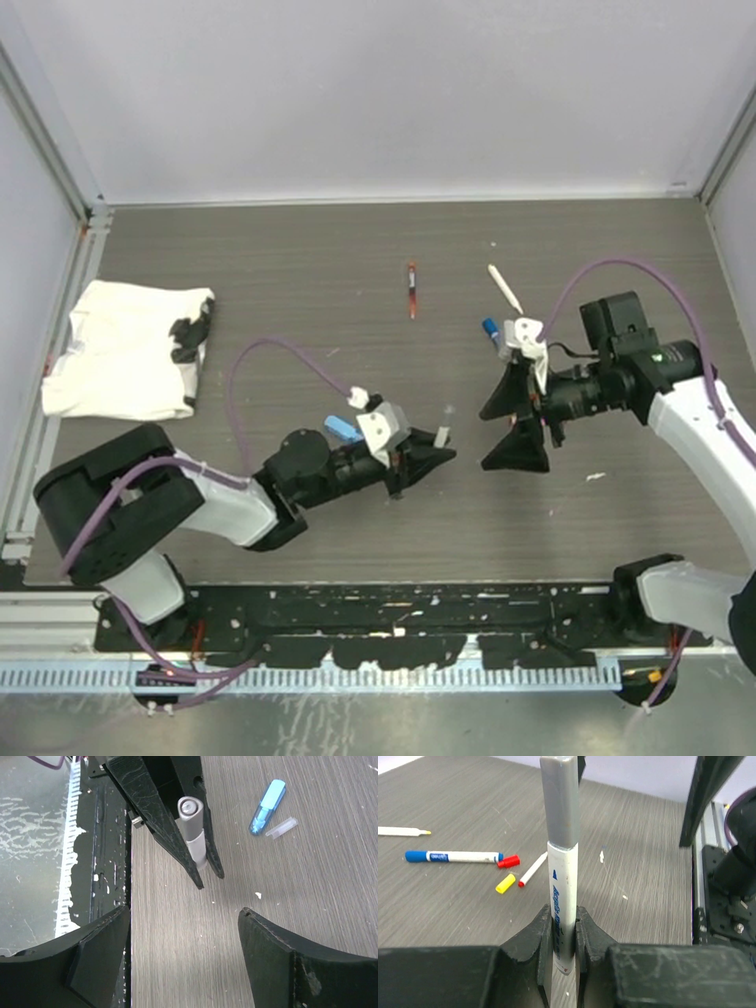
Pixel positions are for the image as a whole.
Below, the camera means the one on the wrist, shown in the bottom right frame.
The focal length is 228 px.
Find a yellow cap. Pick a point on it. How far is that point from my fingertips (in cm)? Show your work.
Where the fingertips would meet: at (563, 911), depth ≈ 14.9 cm
Yellow cap: at (505, 883), depth ≈ 31.8 cm
Ahead = object depth - fingertip depth = 31.8 - 14.9 = 16.9 cm
Right of the fingertips ≈ -8.5 cm
Down from the fingertips ≈ -1.7 cm
Straight-line distance = sqrt(ahead^2 + right^2 + down^2) = sqrt(16.9^2 + (-8.5)^2 + (-1.7)^2) = 19.0 cm
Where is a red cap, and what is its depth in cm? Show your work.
Position in the image: (508, 861)
Edge pixels: (496, 865), (519, 858)
Span in the image = sqrt((519 - 496)^2 + (865 - 858)^2) = 24 px
True span ≈ 3.4 cm
Distance from the camera = focal length * true span / span in the image = 228 * 3.4 / 24 = 32.3 cm
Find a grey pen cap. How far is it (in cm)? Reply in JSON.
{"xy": [560, 803], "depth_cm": 7.4}
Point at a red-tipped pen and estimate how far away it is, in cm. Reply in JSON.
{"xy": [533, 868], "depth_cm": 34.4}
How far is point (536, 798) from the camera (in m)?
0.502
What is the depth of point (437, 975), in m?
0.031
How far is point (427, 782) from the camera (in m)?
0.512
